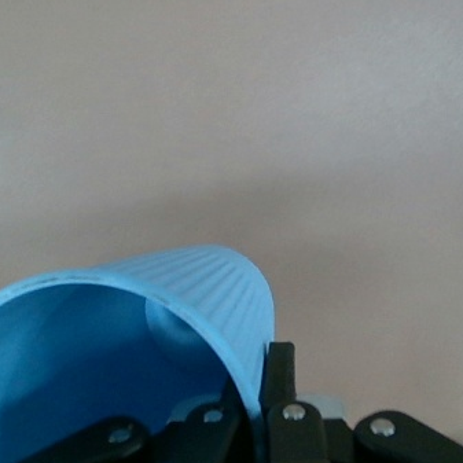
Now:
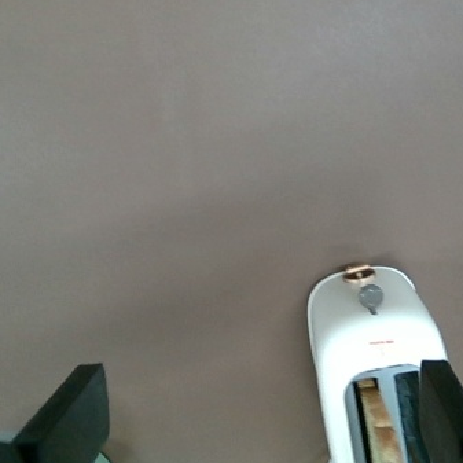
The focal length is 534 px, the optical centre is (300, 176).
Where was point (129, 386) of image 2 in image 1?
out of view
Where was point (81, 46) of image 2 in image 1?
[72, 119]
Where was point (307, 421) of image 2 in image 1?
out of view
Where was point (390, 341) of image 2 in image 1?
out of view
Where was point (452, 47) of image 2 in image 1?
out of view
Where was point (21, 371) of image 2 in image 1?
out of view
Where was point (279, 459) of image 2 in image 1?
out of view
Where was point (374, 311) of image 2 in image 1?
out of view
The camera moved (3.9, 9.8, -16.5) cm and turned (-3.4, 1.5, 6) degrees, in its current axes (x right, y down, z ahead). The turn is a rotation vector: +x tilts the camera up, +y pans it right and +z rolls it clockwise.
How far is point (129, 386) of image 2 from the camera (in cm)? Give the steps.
Same point in image 1: out of view, so can't triangulate
Depth ≈ 69.0 cm
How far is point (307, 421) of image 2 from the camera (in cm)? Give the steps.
Same point in image 1: out of view, so can't triangulate
Depth ≈ 69.7 cm
